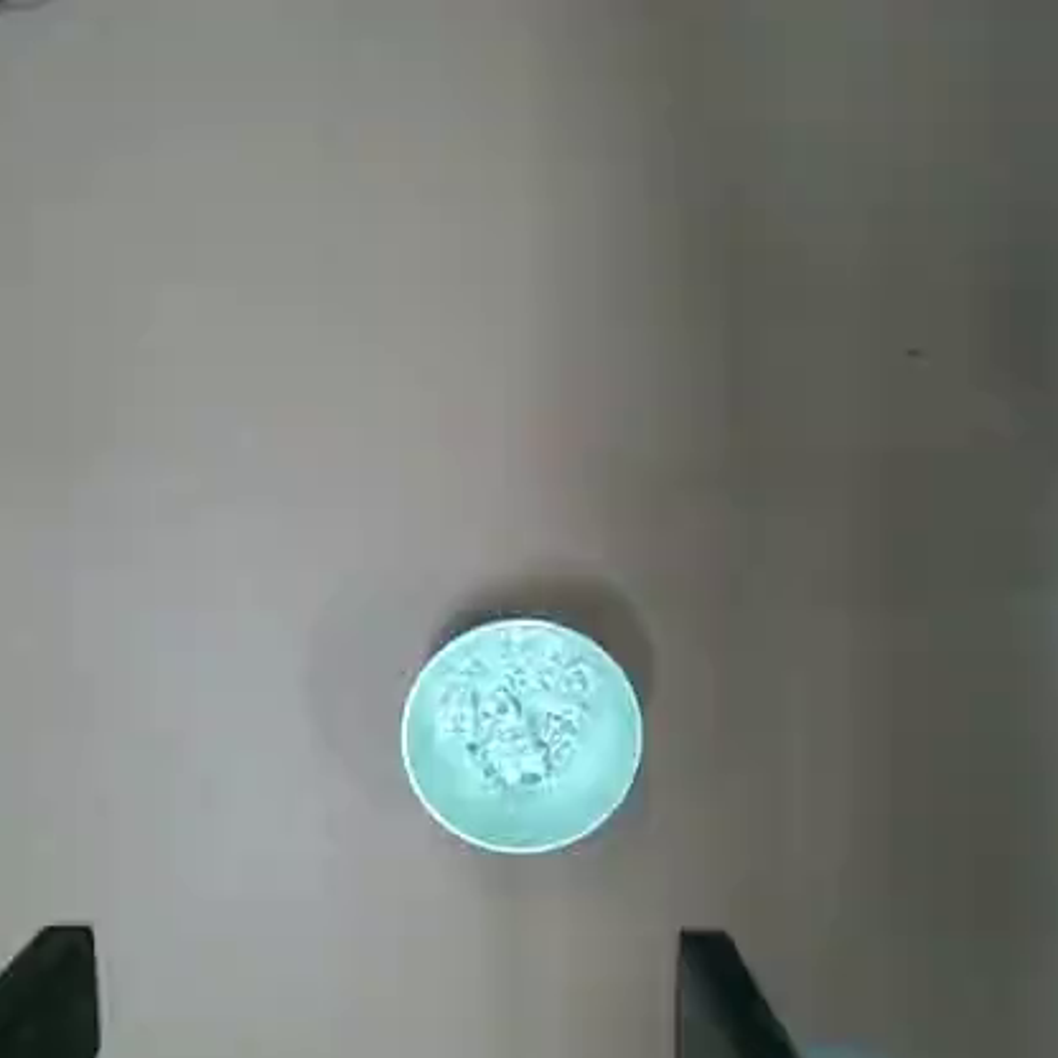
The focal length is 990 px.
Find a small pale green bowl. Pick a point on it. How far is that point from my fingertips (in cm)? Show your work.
Where the fingertips would meet: at (392, 944), depth ≈ 15.6 cm
Small pale green bowl: at (545, 815), depth ≈ 58.5 cm
Forward = object depth - fingertip depth = 58.5 - 15.6 = 42.9 cm
Right of the fingertips ≈ 6.8 cm
Down from the fingertips ≈ 6.2 cm
Distance = √(forward² + right² + down²) = √(42.9² + 6.8² + 6.2²) = 43.9 cm
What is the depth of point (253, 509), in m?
0.593
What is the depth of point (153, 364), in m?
0.583
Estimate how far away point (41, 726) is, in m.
0.614
